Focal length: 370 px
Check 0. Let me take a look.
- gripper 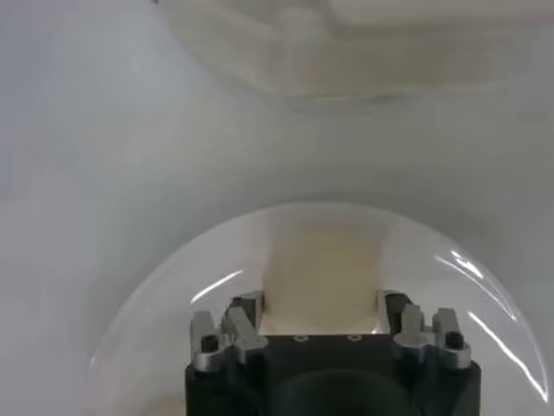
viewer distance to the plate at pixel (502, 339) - 242 mm.
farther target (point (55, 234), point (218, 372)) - Point (55, 234).
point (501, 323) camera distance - 241 mm.
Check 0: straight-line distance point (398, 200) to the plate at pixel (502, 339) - 119 mm.
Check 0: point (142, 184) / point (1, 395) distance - 170 mm.
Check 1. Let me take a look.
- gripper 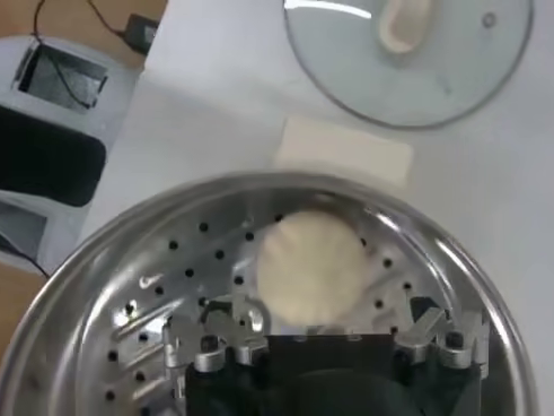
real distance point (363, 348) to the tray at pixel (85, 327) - 193 mm.
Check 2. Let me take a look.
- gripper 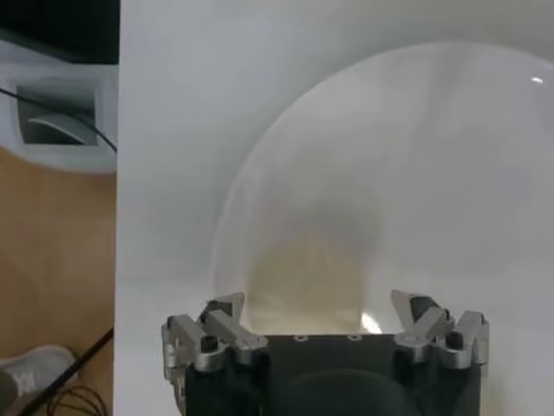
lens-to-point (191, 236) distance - 270 mm.
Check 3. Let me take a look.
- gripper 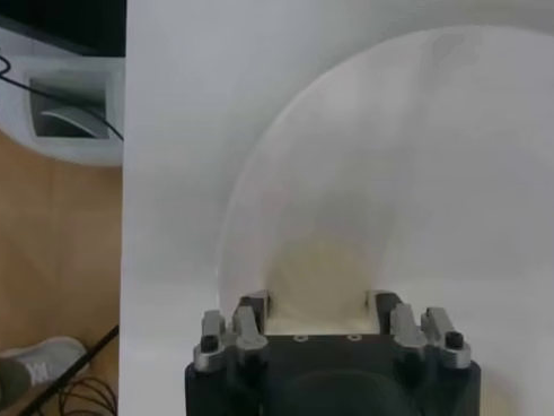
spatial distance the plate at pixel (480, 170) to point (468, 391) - 150 mm.
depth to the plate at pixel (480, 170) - 231 mm.
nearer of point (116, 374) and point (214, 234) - Point (214, 234).
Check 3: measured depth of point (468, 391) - 130 mm.
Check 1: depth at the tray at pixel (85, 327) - 252 mm.
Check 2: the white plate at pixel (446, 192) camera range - 248 mm.
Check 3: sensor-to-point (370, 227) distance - 243 mm.
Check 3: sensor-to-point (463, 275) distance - 238 mm.
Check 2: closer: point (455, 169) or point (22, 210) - Point (455, 169).
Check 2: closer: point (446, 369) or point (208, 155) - Point (446, 369).
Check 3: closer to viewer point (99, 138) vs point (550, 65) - Point (550, 65).
